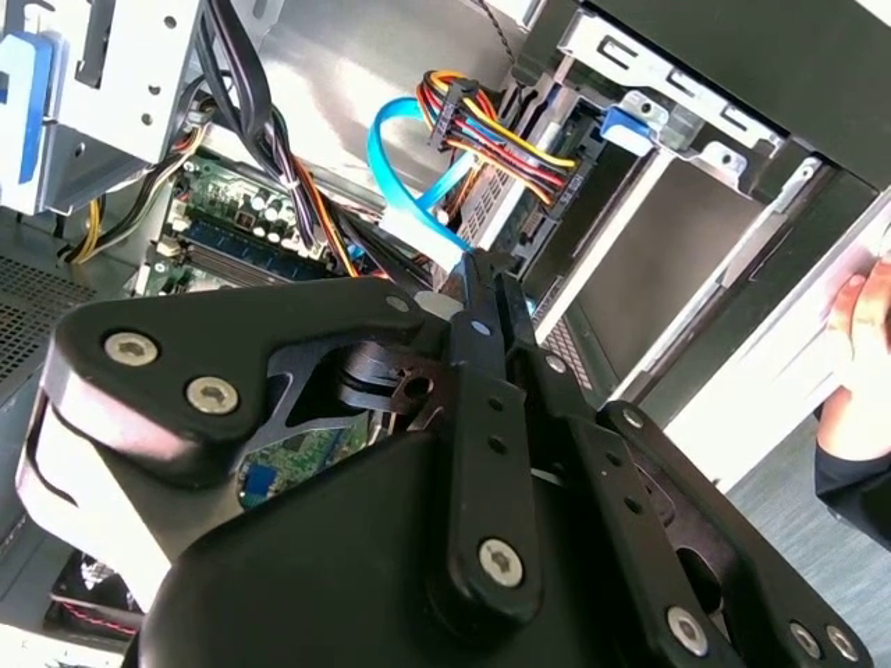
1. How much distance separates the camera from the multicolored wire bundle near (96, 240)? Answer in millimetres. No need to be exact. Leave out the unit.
323
